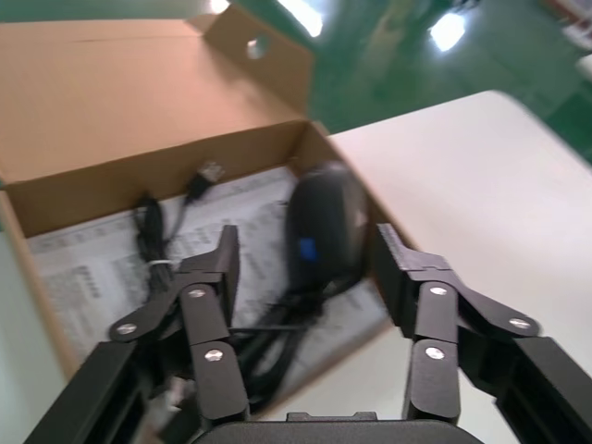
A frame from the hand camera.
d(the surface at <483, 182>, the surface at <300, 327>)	32 centimetres
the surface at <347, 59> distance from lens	206 centimetres
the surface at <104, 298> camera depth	24 centimetres
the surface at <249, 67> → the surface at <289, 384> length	26 centimetres
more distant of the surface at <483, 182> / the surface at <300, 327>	the surface at <483, 182>
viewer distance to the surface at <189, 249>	28 centimetres
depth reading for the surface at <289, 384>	25 centimetres
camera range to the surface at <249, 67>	35 centimetres
